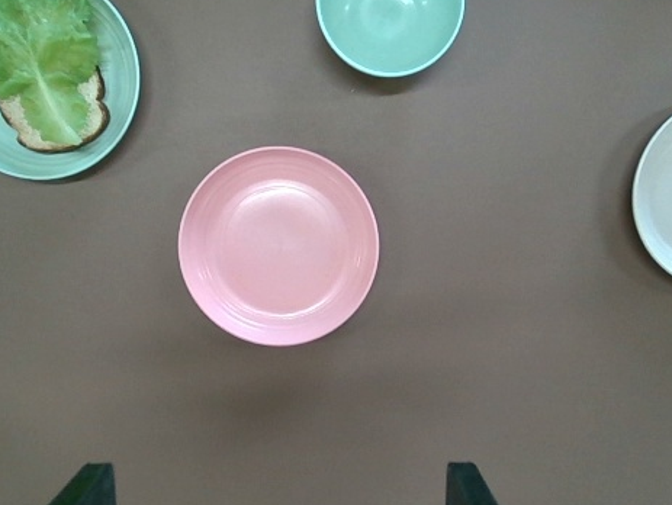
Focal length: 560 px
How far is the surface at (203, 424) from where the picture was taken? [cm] 59.2 centimetres
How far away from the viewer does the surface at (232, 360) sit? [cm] 58.8 centimetres
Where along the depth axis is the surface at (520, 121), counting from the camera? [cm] 57.9 centimetres
